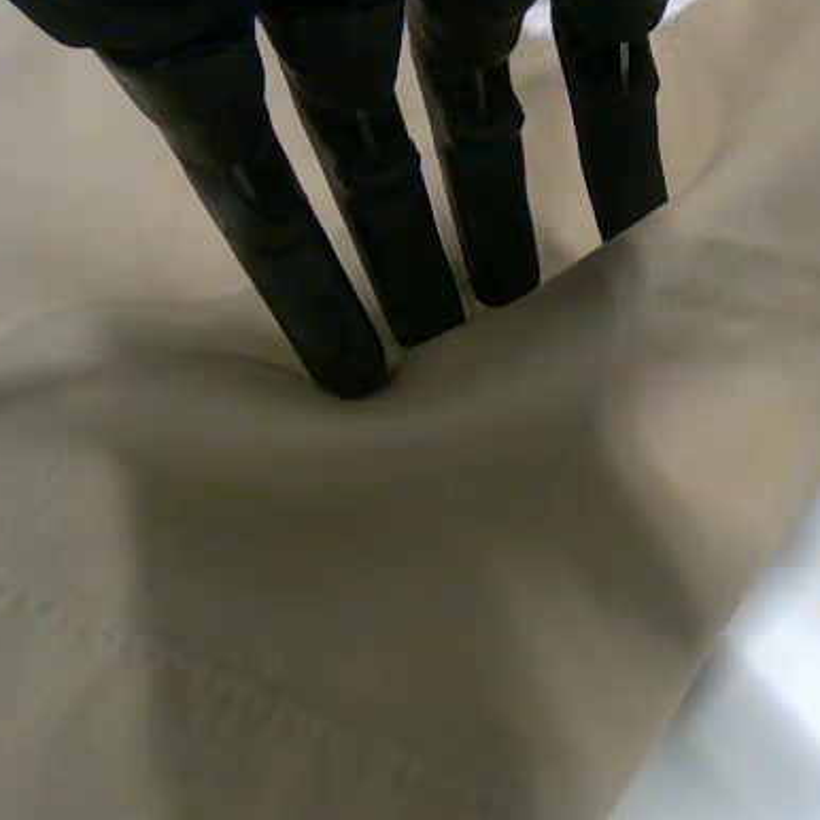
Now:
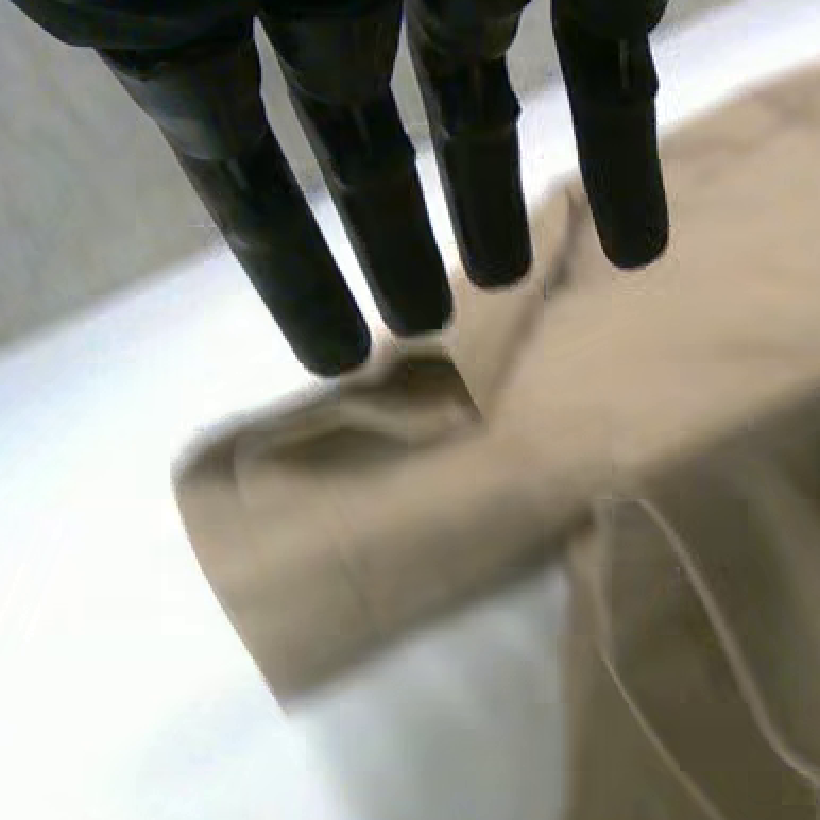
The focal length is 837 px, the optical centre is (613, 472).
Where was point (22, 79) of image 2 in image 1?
out of view
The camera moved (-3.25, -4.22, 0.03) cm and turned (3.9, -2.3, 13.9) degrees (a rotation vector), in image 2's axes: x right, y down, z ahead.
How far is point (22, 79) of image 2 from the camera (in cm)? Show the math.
In image 1: out of view, so can't triangulate
Estimated depth ≈ 59.8 cm
